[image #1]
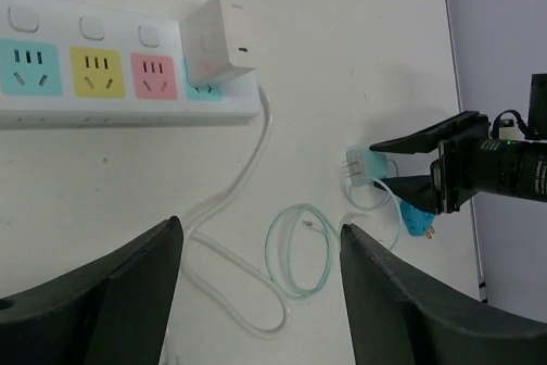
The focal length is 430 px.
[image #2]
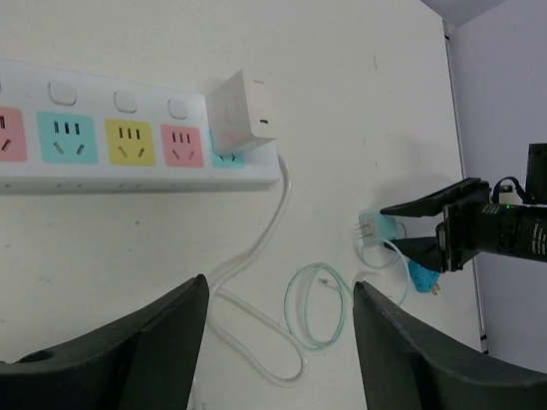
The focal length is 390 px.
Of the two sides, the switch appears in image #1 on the left.
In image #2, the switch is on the left.
